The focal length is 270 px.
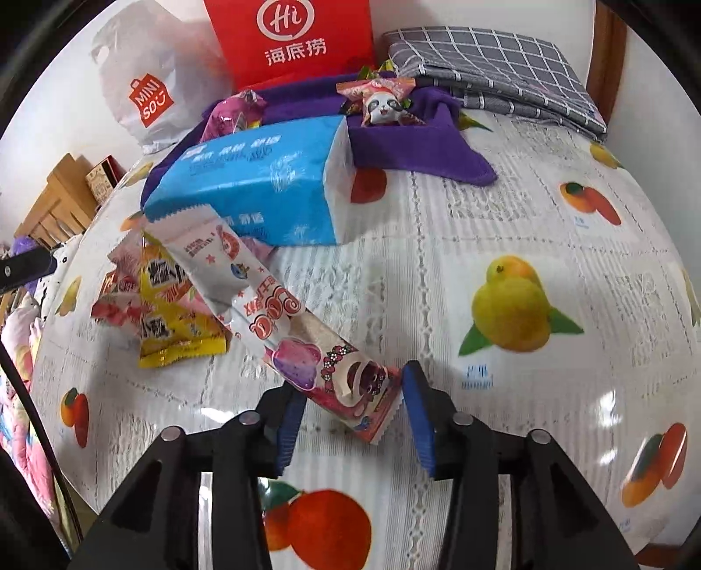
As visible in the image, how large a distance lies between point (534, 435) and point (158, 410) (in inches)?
7.87

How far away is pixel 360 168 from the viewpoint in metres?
0.215

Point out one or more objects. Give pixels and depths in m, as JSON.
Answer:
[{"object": "fruit-print tablecloth", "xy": [503, 219], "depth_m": 0.172}, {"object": "long white-and-pink snack packet", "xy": [262, 298], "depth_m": 0.087}]

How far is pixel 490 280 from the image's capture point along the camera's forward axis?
5.87 inches

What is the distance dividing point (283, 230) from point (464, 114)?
0.892 feet

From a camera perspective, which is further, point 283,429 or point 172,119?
point 172,119

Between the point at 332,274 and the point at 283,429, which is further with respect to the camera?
the point at 332,274

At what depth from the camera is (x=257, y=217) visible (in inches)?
6.27

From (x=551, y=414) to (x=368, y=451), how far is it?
0.324 ft

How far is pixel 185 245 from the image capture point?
0.245 feet

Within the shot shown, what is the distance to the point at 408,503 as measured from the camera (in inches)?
3.89

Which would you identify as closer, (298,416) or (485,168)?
(298,416)

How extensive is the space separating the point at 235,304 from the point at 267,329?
0.045 feet

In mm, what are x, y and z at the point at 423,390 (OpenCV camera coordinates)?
(24, 33, 90)

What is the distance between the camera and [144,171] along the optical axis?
0.323 metres

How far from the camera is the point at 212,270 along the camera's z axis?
78 mm

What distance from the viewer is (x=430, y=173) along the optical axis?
0.665ft

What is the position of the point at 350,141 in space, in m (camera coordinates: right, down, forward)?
(-0.005, -0.123, 0.188)
